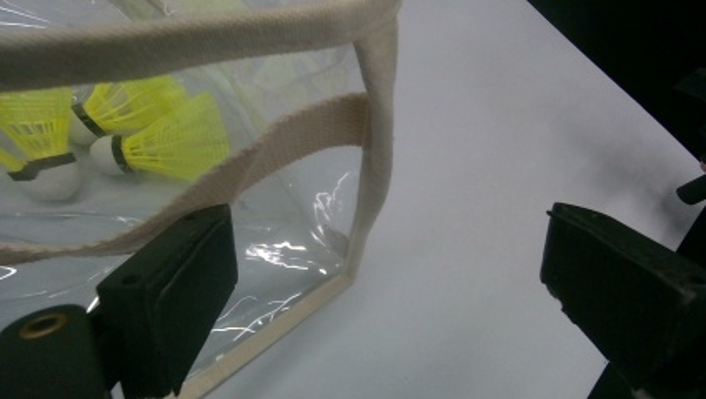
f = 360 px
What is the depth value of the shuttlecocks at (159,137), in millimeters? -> 220 mm
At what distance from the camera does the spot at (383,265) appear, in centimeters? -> 27.3 cm
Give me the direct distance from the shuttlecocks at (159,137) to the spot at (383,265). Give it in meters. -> 0.176 m
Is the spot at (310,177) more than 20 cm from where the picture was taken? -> yep
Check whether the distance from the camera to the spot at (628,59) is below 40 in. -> yep
